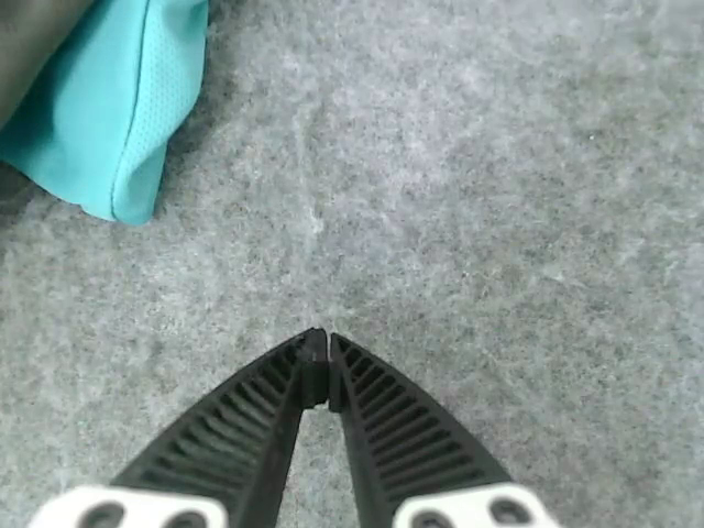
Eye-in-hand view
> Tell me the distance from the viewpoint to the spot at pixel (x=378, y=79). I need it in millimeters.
That's 175 millimeters.
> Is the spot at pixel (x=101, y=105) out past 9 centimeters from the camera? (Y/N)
Y
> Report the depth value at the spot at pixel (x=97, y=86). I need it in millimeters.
It's roughly 172 millimeters from the lens.
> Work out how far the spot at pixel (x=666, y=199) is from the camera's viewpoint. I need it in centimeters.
Approximately 16.5 centimeters.
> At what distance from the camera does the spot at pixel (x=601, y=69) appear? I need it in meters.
It's roughly 0.168 meters from the lens.
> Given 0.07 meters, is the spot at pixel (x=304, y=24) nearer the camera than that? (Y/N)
N
